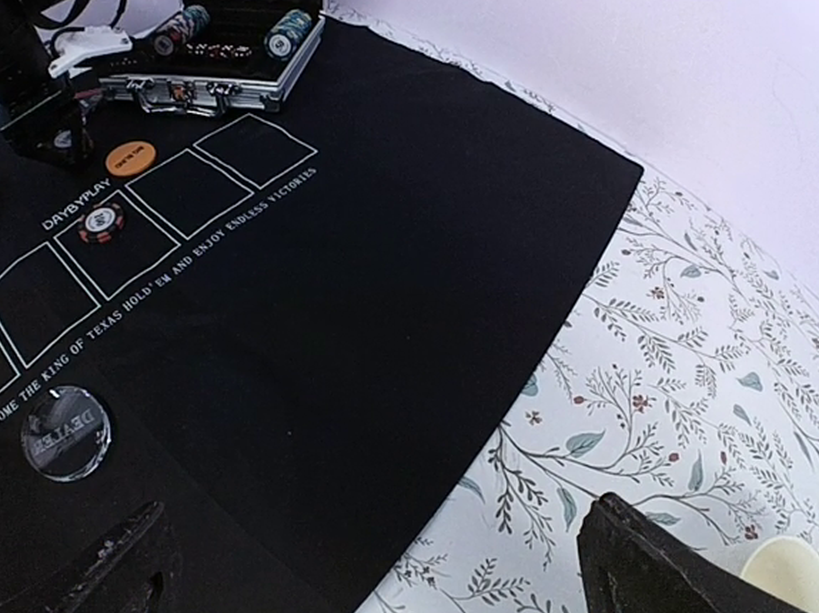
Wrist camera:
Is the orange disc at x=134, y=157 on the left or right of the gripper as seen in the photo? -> left
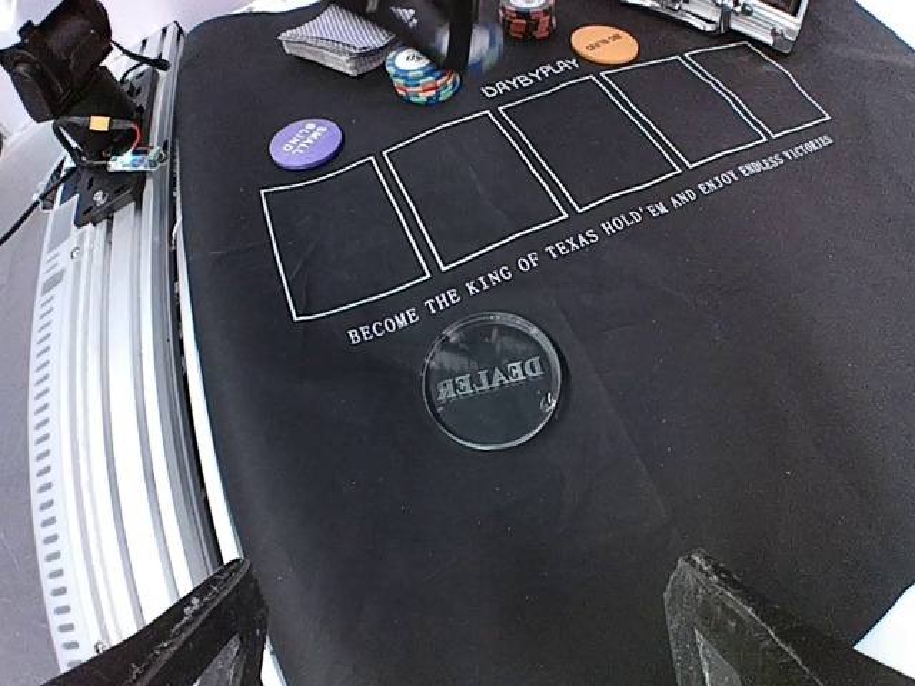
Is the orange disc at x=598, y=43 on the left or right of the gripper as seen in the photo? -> right
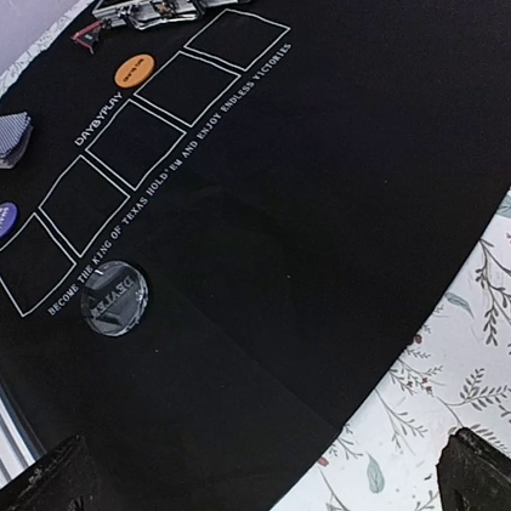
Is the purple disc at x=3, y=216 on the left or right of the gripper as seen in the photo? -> left
